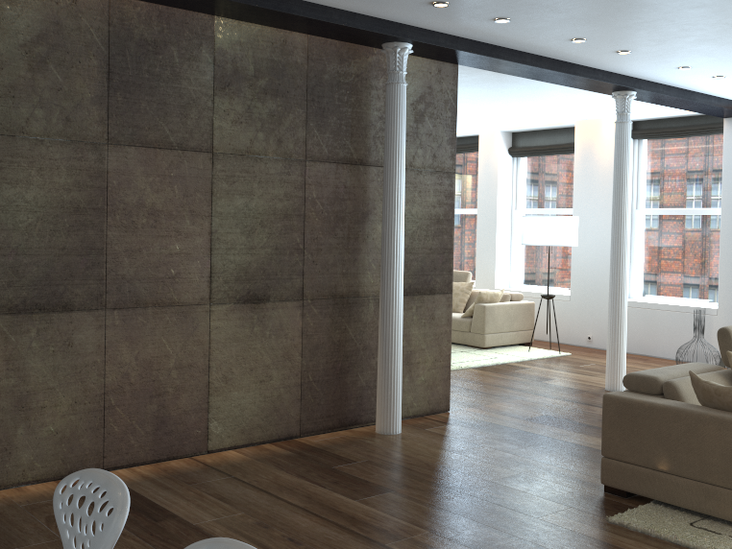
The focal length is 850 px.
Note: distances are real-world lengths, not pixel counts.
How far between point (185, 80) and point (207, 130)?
0.34 m

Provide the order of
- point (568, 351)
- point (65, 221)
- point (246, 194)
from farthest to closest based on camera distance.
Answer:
point (568, 351) > point (246, 194) > point (65, 221)

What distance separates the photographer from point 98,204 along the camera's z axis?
5.13m

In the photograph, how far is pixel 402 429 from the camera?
21.4ft

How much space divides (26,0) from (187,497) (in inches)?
116

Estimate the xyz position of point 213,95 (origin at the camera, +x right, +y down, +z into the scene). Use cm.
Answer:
(-100, -118, 559)

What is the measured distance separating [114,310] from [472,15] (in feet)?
10.0

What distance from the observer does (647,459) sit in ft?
15.8

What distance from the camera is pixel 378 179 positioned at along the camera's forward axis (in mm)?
6533

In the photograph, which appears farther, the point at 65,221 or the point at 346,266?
the point at 346,266

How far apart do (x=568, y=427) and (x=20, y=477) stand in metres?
3.98

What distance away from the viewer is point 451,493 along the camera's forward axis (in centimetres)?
497

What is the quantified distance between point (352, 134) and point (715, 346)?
5.85 meters

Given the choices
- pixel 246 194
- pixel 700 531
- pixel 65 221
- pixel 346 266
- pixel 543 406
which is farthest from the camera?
pixel 543 406

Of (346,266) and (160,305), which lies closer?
(160,305)

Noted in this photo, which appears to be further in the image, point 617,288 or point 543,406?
point 617,288

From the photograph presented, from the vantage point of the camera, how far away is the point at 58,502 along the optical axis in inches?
96.4

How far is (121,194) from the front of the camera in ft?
17.1

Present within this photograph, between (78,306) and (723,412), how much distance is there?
3705 millimetres

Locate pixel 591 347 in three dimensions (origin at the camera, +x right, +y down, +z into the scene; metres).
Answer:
(2.99, 0.97, 11.31)

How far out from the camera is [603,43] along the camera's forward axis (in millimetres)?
6527

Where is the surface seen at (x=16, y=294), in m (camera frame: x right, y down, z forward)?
(-1.98, 0.11, 4.86)

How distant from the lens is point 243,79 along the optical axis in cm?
572
